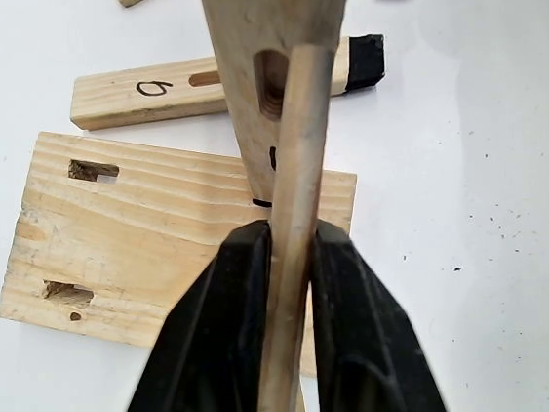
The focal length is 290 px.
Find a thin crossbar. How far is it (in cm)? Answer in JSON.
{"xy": [296, 139], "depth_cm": 8.1}
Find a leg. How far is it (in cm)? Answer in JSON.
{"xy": [254, 2], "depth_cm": 7.0}
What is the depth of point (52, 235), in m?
0.191
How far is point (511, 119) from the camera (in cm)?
21.8
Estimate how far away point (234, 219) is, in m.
0.184
